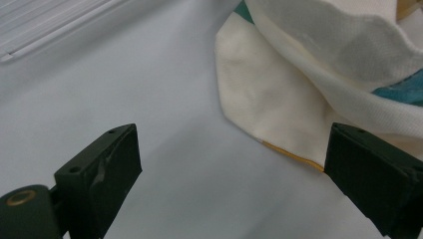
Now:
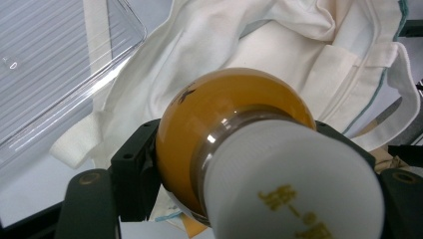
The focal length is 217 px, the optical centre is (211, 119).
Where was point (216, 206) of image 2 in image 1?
moved
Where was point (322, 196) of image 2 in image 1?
out of view
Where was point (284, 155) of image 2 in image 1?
out of view
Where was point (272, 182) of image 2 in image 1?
moved
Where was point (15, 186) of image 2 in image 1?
[66, 73]
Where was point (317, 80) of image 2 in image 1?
out of view
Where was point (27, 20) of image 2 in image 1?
out of view
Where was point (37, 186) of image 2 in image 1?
[99, 79]
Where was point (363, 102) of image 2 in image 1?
out of view
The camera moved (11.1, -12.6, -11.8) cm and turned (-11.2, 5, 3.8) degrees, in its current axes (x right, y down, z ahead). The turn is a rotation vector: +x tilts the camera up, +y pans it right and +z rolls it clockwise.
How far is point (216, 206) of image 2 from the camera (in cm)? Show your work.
In image 1: it moved, so can't triangulate
Estimated depth ≈ 5.7 cm
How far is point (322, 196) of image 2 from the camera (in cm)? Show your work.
In image 1: out of view, so can't triangulate
Estimated depth ≈ 5.6 cm
